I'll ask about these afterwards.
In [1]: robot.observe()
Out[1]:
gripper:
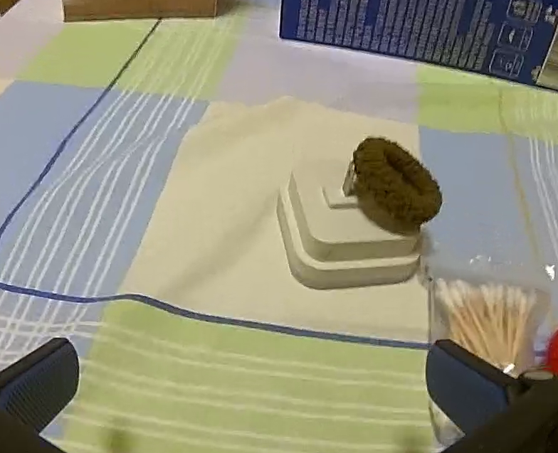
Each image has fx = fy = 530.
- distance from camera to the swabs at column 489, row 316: 22 centimetres
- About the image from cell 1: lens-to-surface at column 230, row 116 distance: 33 centimetres
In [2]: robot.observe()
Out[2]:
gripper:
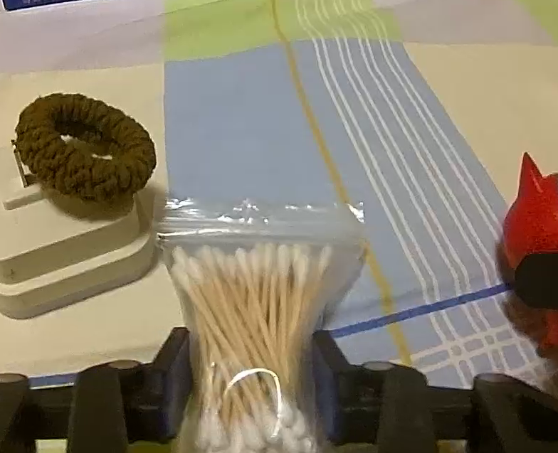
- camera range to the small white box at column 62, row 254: 16 centimetres
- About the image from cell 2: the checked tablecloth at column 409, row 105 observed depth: 26 centimetres
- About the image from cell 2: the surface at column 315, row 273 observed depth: 17 centimetres
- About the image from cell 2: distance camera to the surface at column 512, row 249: 18 centimetres
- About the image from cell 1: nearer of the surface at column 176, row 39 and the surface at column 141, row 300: the surface at column 141, row 300
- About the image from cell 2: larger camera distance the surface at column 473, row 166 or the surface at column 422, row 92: the surface at column 422, row 92
